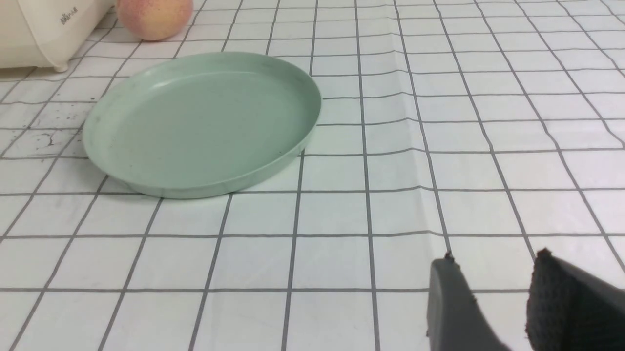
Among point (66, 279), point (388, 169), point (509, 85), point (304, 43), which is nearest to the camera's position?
point (66, 279)

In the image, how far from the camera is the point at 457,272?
102 millimetres

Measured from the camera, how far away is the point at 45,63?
1.402 ft

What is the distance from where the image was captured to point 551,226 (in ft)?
0.91

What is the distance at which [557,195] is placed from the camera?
0.973ft

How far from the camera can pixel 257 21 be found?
1.713 feet

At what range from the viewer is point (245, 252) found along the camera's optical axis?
27.7cm

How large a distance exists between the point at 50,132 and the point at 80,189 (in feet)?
0.30

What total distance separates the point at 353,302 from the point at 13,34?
15.41 inches

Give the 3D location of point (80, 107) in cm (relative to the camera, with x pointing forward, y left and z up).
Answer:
(40.8, 22.1, 7.0)

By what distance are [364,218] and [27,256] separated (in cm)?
21.8

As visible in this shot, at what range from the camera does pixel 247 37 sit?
1.616 feet

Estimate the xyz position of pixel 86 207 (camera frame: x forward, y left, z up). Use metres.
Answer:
(0.314, 0.166, -0.017)

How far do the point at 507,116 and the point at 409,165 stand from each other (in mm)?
103

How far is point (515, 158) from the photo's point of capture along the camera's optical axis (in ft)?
1.07

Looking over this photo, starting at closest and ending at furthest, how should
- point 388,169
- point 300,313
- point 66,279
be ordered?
point 300,313, point 66,279, point 388,169

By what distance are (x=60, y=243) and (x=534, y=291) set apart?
28.8cm

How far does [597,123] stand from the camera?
13.75 inches

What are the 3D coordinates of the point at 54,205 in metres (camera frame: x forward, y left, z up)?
(0.316, 0.190, -0.016)

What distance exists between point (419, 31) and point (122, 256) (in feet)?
1.22

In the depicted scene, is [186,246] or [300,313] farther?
[186,246]

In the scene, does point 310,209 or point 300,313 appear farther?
point 310,209

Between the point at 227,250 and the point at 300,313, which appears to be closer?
the point at 300,313
